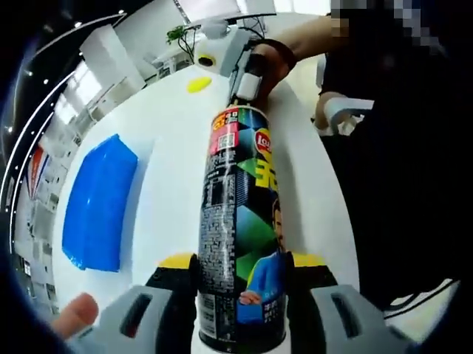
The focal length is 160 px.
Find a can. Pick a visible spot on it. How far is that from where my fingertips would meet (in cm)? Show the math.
Where the fingertips would meet: pixel (239, 239), depth ≈ 12.4 cm
Can: pixel (242, 291), depth ≈ 6.8 cm
Forward = object depth - fingertip depth = 6.8 - 12.4 = -5.6 cm
Right of the fingertips ≈ 0.2 cm
Down from the fingertips ≈ 1.0 cm
Distance = sqrt(forward^2 + right^2 + down^2) = sqrt((-5.6)^2 + 0.2^2 + 1.0^2) = 5.7 cm
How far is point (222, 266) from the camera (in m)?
0.077
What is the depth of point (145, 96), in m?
0.468
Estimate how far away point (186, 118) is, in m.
0.281
